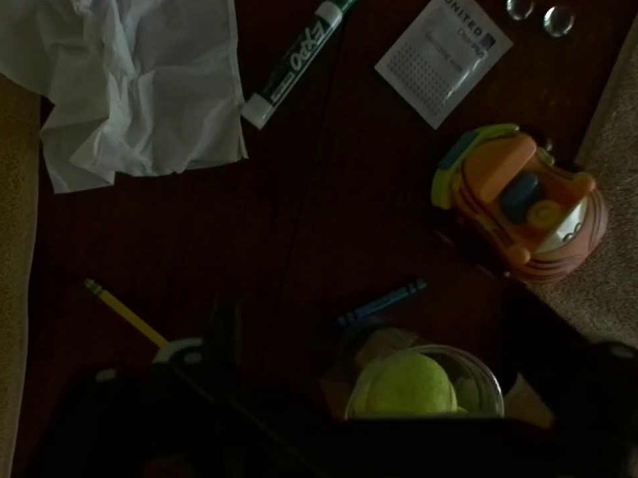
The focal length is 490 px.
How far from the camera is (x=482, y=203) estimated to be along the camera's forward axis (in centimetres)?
33.0

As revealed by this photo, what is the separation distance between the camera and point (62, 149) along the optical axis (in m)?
0.323

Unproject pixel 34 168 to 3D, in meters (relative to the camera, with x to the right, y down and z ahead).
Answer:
(-0.197, -0.049, 0.323)

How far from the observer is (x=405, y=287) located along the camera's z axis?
383mm

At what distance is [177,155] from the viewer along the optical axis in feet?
1.086

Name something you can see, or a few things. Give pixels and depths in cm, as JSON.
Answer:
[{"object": "pencil", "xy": [129, 315], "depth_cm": 35.2}, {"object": "ball", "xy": [408, 385], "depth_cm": 30.7}, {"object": "orange toy", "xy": [518, 200], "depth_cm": 33.0}, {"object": "blue crayon", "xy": [381, 303], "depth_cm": 38.1}]

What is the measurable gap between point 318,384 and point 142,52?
0.277m

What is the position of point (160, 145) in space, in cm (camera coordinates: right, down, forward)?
(-10.9, -6.5, 32.9)

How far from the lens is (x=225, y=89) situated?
12.85 inches

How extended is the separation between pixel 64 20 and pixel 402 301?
30.6 centimetres

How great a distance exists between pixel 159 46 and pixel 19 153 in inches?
4.70

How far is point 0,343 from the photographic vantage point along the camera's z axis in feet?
1.092

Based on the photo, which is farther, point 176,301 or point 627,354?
point 176,301

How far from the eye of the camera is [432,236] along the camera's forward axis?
38.1 centimetres

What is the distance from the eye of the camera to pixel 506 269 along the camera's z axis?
35.6 centimetres

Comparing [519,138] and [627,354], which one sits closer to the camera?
[627,354]

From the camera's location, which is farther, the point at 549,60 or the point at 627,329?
the point at 627,329

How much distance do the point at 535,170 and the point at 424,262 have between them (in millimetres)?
102
